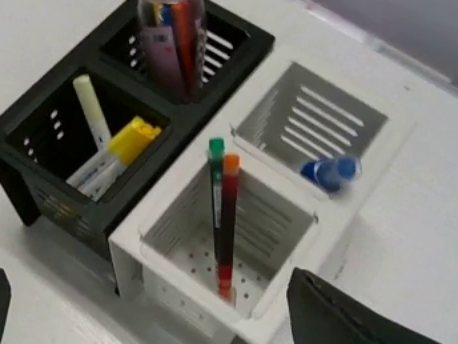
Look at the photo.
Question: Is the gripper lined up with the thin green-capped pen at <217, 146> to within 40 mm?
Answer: no

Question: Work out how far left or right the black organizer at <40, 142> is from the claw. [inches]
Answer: Roughly 3.4 in left for the black organizer at <40, 142>.

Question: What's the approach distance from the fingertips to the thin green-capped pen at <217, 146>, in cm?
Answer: Something like 15.3 cm.

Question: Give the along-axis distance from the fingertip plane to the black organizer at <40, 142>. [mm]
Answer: The black organizer at <40, 142> is 195 mm ahead.

